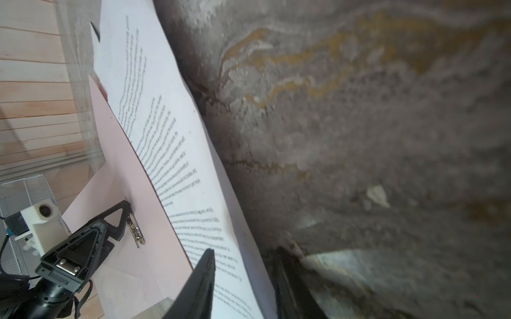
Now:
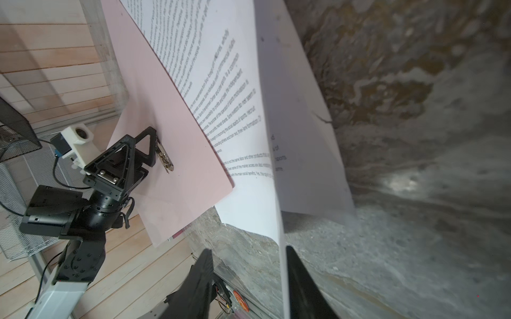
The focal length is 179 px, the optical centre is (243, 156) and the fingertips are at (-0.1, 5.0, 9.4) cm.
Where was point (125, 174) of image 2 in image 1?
[89, 262]
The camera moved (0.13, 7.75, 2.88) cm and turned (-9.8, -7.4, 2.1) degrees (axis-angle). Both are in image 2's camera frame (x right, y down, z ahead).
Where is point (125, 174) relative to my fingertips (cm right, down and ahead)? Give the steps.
Match in image 1: (89, 262)
Lens distortion: small, but non-square pixels can throw off triangulation
Depth by eye ≈ 28.8 cm
Right of the camera ≈ -18.8 cm
Down from the camera ≈ 2.7 cm
From the fingertips = (right, down, depth) − fingertips = (-18.8, 2.7, 28.8) − (-0.1, 5.0, 9.4) = (-18.7, -2.3, 19.4) cm
Between the fingers? no
